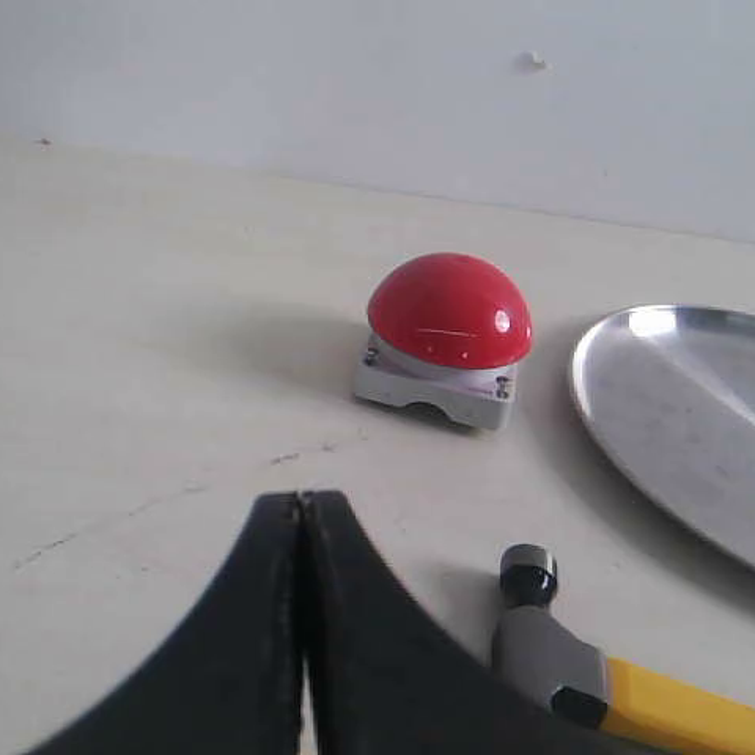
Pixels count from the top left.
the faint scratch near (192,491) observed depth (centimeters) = 36.4
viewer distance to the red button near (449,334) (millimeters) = 407
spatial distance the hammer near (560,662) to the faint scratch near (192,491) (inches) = 6.8
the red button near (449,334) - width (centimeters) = 8.8
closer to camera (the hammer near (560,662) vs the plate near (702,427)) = hammer
